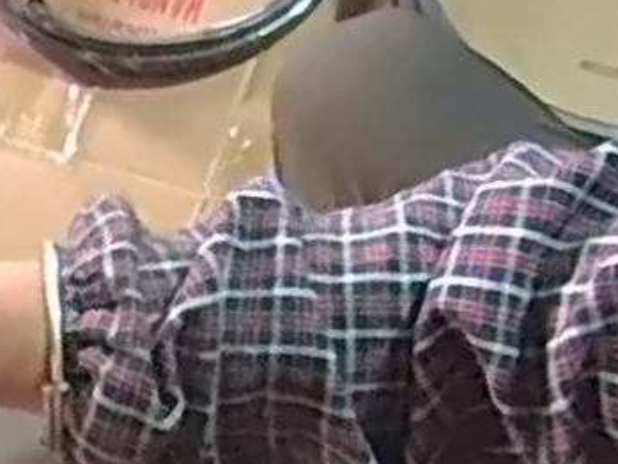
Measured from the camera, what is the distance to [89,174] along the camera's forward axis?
3.501 feet

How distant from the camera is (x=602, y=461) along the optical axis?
0.370 m

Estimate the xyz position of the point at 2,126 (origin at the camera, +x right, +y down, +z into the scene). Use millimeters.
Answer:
(-291, -100, 1088)

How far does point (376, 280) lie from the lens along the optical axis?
388mm

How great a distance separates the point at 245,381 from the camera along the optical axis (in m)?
0.376

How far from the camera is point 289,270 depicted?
1.239 ft

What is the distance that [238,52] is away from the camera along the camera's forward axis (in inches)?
42.69

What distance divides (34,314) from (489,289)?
5.60 inches

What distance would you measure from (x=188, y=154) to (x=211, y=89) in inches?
2.64

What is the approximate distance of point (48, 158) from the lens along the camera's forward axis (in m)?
1.055

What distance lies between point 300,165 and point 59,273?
260 mm

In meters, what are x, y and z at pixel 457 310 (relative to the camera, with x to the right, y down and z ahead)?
(0.046, 0.024, 0.370)

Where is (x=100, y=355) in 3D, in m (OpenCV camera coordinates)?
(-0.063, 0.037, 0.351)

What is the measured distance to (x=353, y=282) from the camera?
38.7 centimetres

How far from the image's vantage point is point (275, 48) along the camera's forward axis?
1.066 metres
